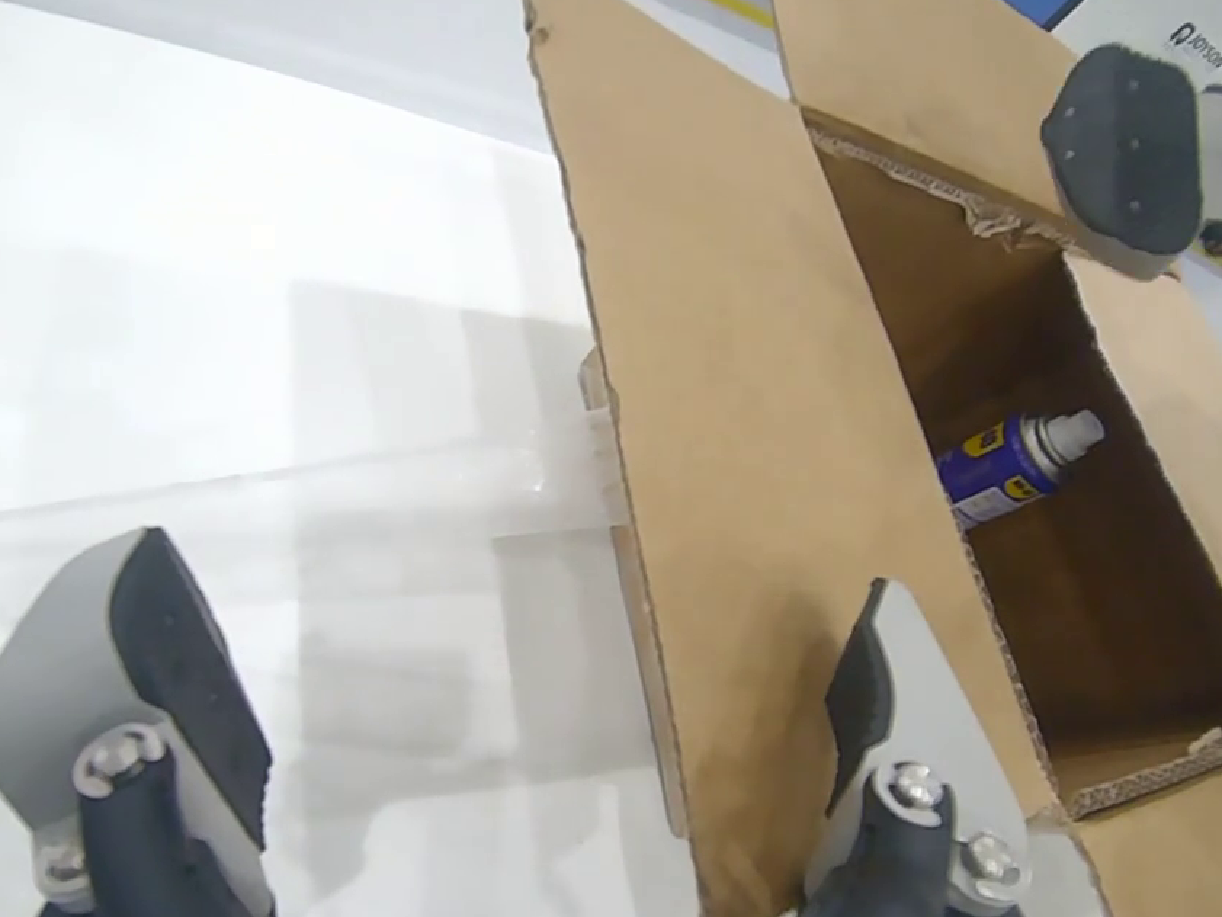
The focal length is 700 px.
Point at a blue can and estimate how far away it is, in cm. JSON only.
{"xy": [1016, 464], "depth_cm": 34.0}
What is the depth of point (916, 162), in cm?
26.6
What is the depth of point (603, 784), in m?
0.291
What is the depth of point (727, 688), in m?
0.113
